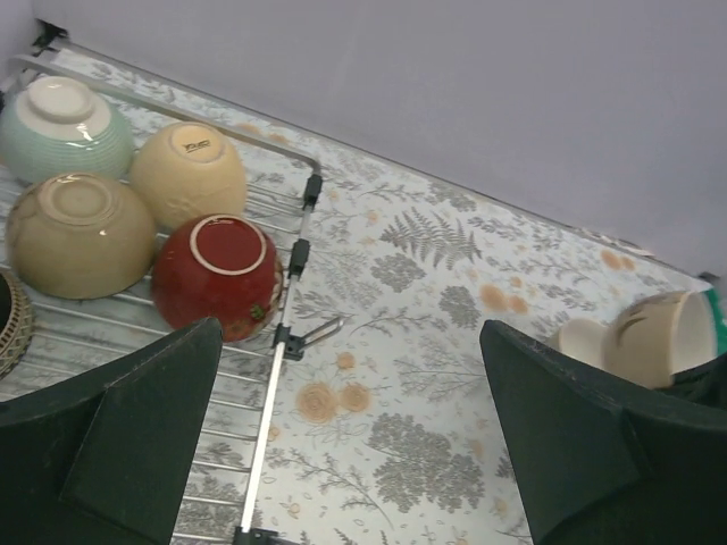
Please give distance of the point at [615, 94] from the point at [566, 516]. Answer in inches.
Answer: 24.8 in
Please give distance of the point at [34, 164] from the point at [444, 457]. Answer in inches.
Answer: 18.2 in
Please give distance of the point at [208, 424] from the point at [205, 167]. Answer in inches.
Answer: 8.8 in
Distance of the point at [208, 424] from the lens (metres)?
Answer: 0.381 m
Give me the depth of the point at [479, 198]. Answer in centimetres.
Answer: 68.9 cm
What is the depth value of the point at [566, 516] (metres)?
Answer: 0.092 m
